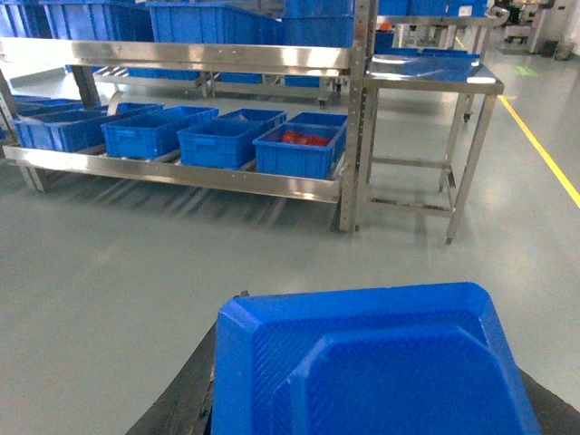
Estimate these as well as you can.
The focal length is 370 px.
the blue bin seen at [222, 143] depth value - 1.73 m
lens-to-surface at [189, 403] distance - 0.07 m
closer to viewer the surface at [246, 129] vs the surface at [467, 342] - The surface at [467, 342]
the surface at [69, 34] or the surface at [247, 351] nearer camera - The surface at [247, 351]
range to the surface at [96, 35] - 1.54 m
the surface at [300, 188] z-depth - 1.67 m
